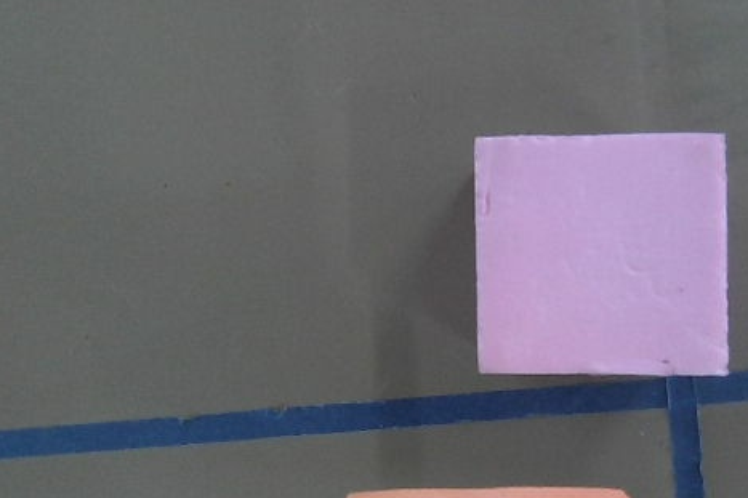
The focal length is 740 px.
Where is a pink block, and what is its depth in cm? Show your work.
Location: (601, 229)
Edge pixels: (478, 256), (726, 253)
Apparent size = sqrt((726 - 478)^2 + (256 - 253)^2) = 248 px
Physical size ≈ 6.1 cm
Depth = focal length * physical size / apparent size = 740 * 6.1 / 248 = 18.2 cm
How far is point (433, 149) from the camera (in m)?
0.243
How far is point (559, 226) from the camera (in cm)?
18.4
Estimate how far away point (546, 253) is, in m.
0.184
